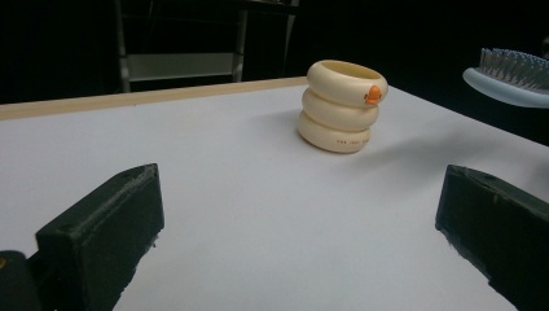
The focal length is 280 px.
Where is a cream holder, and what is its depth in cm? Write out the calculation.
Pixel: (343, 93)
Edges: (302, 97), (376, 116)
Apparent span = √((376 − 302)² + (116 − 97)²) = 76 px
Actual span ≈ 9.6 cm
Distance from the camera = focal length × actual span ÷ apparent span = 280 × 9.6 ÷ 76 = 35.4 cm
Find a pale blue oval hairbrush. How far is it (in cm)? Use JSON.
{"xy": [509, 78], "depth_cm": 26.2}
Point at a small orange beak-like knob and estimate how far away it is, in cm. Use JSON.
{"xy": [372, 97], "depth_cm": 32.4}
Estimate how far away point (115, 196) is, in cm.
6.7
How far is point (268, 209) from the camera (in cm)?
26.1
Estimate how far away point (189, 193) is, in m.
0.260
